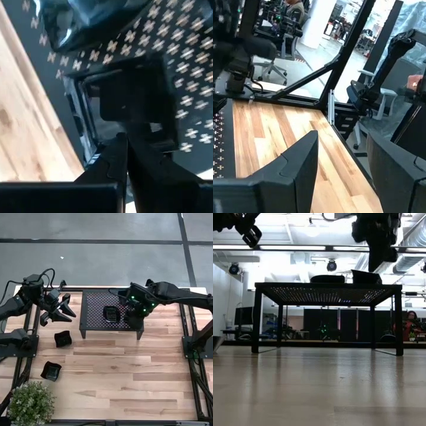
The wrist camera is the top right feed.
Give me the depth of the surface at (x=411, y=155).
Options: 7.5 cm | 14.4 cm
7.5 cm
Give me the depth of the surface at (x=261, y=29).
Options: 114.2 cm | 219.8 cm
219.8 cm
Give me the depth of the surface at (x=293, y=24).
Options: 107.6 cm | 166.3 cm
166.3 cm
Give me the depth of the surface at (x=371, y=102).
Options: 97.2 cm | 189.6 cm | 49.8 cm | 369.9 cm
97.2 cm
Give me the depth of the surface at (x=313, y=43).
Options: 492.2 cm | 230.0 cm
492.2 cm
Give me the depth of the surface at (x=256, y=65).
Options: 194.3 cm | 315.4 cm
315.4 cm
